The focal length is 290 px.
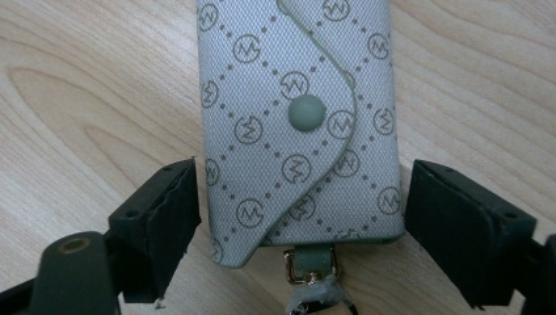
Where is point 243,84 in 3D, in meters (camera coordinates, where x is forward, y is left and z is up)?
(0.083, 0.010, 0.021)

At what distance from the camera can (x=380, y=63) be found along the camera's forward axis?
88mm

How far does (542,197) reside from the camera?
0.102 m

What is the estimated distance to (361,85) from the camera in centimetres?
8.6

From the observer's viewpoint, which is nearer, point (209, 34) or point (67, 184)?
point (209, 34)

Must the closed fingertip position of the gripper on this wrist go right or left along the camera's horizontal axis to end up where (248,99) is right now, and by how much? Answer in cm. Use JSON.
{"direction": "left", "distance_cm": 1.7}

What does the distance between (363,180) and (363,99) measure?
0.024m

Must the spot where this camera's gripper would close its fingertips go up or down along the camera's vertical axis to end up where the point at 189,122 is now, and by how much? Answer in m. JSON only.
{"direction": "up", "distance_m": 0.020}

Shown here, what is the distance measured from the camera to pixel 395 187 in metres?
0.085

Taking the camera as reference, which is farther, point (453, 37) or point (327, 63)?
point (453, 37)

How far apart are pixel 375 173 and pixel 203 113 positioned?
2.18 inches

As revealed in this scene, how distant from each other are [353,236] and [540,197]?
0.245 ft

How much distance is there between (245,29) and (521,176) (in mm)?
109

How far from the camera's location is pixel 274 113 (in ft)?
0.270

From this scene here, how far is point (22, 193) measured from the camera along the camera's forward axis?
0.113 metres

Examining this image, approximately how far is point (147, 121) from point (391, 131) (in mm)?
89

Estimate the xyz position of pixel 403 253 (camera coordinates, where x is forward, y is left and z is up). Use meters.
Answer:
(0.105, -0.046, -0.036)

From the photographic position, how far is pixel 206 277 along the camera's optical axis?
10.8 cm

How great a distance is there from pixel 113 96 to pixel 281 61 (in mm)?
72

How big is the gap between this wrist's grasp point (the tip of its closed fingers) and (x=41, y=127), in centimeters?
10.4

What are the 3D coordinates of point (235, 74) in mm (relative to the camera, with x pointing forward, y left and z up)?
(84, 12, 24)

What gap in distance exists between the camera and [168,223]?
0.228 ft

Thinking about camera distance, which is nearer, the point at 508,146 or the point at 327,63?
the point at 327,63

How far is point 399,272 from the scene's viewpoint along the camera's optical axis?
10.5 centimetres

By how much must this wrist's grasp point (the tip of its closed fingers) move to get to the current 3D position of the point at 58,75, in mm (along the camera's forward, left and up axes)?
(0, 96, 39)
